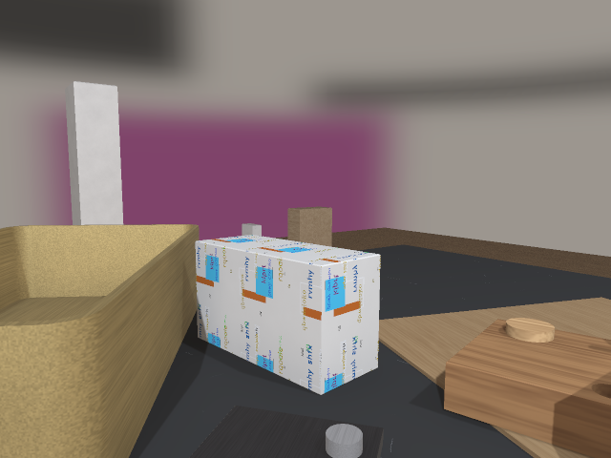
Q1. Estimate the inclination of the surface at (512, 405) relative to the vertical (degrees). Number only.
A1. 0

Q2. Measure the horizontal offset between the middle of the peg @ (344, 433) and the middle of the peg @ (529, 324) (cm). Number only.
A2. 17.6

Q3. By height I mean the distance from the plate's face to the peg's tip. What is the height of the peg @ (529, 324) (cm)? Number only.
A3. 0.8

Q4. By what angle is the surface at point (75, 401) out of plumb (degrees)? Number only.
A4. 0

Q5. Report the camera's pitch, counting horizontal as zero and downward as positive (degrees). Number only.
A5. 7

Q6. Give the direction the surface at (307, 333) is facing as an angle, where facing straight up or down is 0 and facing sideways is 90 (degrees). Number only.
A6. 90

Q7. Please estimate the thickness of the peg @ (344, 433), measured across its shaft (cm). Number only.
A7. 1.9

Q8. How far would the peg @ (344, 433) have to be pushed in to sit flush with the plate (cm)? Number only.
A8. 0.8

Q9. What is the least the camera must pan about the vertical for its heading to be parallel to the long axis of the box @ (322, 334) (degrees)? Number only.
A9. 45

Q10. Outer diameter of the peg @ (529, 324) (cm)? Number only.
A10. 3.2

